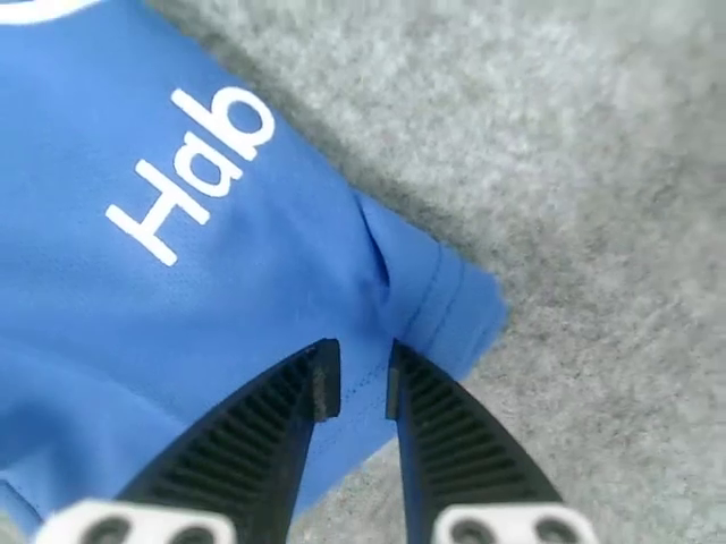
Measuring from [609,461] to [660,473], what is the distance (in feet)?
0.057

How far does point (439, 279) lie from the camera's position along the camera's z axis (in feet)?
0.402

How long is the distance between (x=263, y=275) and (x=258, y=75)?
0.046 m

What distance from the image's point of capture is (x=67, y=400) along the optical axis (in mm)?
137

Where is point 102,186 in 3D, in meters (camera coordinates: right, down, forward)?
(-0.061, -0.019, 0.115)

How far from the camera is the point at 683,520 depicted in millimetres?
167

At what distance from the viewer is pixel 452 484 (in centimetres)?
8.5

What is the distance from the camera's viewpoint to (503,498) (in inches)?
3.22

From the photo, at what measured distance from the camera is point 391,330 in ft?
0.423

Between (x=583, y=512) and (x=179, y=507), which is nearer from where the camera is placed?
(x=179, y=507)

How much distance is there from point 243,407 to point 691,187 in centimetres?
11.4

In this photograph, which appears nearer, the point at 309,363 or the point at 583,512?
the point at 309,363

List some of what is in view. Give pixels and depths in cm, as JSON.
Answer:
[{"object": "sleeve hem", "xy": [442, 307], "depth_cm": 12.5}]

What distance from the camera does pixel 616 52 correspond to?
110mm

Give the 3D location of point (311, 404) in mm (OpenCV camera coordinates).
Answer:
(-14, 30, 118)

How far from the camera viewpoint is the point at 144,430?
0.141 meters

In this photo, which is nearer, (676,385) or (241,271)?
(241,271)
